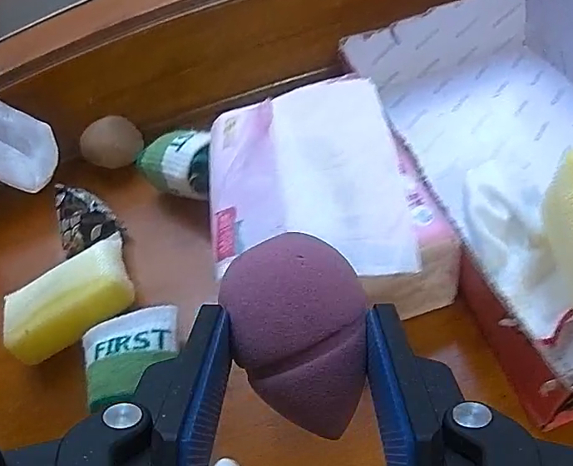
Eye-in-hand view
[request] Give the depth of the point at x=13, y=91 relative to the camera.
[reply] Roughly 35.1cm.
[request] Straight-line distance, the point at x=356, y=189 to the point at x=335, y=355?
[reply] Roughly 12.3cm.
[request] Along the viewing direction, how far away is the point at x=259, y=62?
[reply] Roughly 38.1cm.
